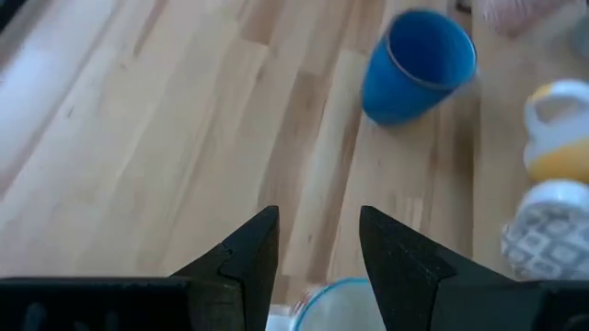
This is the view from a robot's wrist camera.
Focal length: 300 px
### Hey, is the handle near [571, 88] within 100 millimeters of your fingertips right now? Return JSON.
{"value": false}

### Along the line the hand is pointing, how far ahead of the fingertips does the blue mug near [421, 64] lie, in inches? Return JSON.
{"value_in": 9.5}

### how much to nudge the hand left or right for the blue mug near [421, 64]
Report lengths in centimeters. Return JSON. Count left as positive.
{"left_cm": -12.4}

